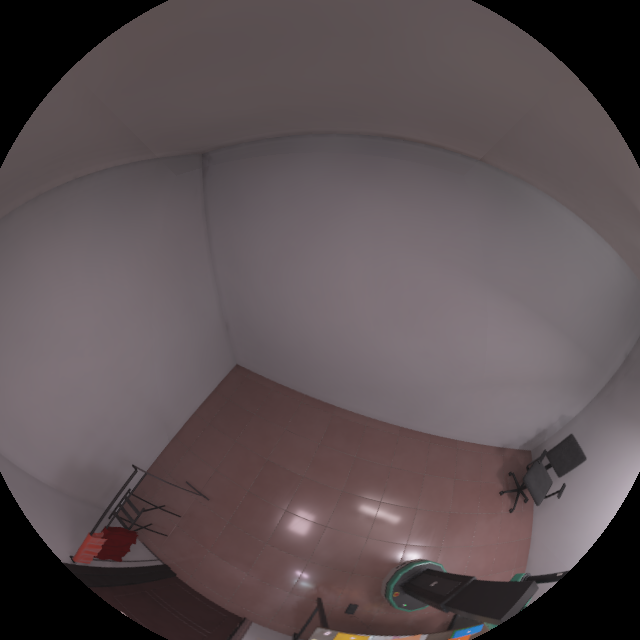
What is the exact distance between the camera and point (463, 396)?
5.146 feet

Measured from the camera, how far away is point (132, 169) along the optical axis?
76.7 centimetres

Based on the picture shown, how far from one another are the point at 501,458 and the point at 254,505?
115.81 inches

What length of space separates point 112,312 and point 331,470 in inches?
92.11

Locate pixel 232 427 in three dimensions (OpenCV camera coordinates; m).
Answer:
(-0.973, 1.196, 2.029)

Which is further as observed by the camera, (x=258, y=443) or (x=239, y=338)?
(x=239, y=338)

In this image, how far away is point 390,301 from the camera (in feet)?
4.58

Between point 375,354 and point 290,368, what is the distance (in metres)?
1.01

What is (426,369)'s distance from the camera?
1581 millimetres

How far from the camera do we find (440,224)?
3.251 ft

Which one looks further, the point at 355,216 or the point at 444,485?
the point at 444,485

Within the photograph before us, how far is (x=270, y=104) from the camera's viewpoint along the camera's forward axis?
1.520 feet

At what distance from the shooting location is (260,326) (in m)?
2.09

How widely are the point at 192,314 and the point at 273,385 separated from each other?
131.7 centimetres

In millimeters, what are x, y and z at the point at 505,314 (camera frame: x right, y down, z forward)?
(1257, -37, 1061)

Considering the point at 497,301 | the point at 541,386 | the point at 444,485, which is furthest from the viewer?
the point at 444,485

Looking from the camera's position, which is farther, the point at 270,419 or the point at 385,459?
the point at 270,419

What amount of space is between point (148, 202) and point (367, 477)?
3.03m

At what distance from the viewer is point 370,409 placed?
7.111ft

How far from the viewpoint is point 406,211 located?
1035 millimetres

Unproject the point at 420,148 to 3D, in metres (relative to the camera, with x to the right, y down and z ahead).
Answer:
(0.538, -0.918, 0.790)

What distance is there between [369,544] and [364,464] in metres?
0.88

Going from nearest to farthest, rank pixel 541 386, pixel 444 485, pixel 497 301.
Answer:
pixel 497 301 < pixel 541 386 < pixel 444 485
